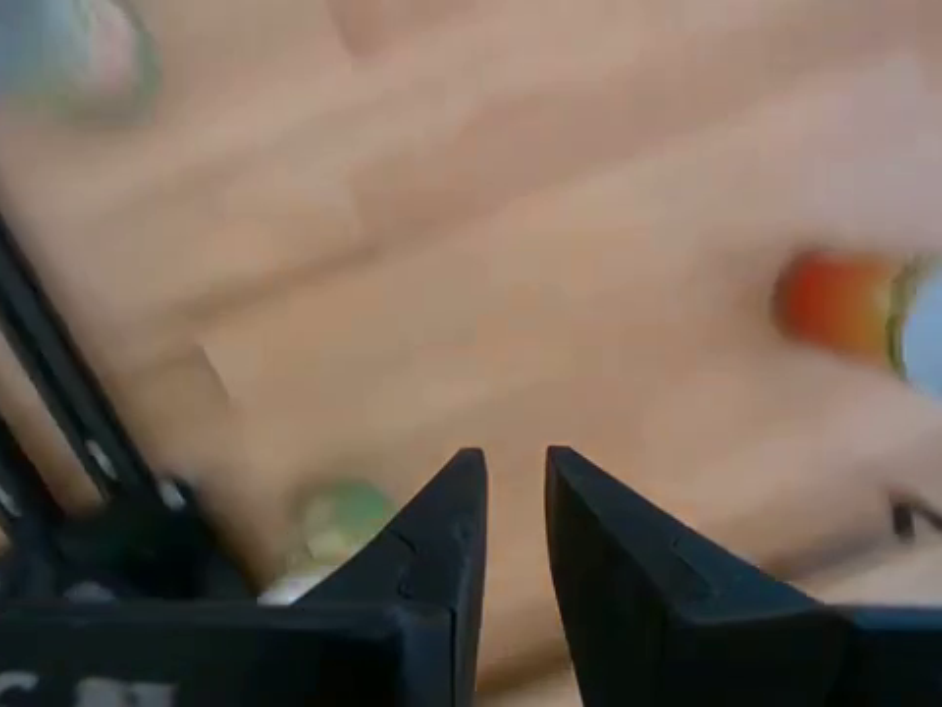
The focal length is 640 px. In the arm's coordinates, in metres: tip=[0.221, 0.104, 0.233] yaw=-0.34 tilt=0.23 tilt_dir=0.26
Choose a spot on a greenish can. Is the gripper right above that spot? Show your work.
Greenish can: at (340, 521)
Spot straight below the gripper: (385, 296)
Gap right in the picture ≈ -0.029 m
Gap up in the picture ≈ -0.121 m
Picture right, in the arm's axes = (cos(yaw), sin(yaw)) = (cos(-0.34), sin(-0.34)) = (0.943, -0.333)
Picture up, in the arm's axes = (-sin(yaw), cos(yaw)) = (0.333, 0.943)
Move = gap right × picture right + gap up × picture up = -0.029 × (0.943, -0.333) + (-0.121) × (0.333, 0.943) = (-0.068, -0.104) m
Goal = tip + move = (0.221, 0.104) + (-0.068, -0.104) = (0.153, 0.000) m
Distance to move = √((-0.068)² + (-0.104)²) = 0.124 m
Lined up (within 0.02 m)? 0.124 ≥ 0.02, so no
